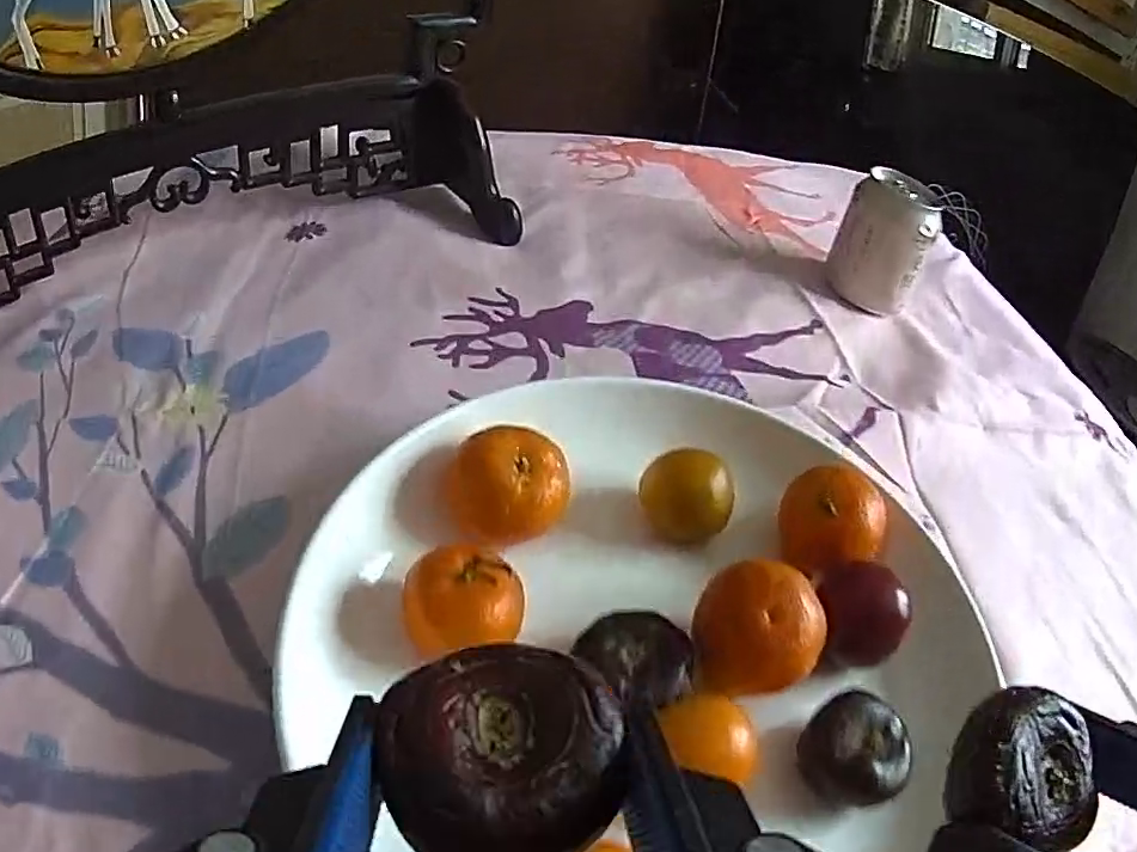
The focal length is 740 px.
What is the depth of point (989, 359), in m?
0.414
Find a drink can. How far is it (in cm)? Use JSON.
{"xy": [892, 218], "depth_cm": 38.4}
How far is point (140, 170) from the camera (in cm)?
35.3
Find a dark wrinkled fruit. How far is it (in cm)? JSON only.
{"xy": [500, 773], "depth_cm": 10.4}
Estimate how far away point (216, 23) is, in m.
0.307
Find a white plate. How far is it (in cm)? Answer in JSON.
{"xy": [341, 638], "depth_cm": 23.0}
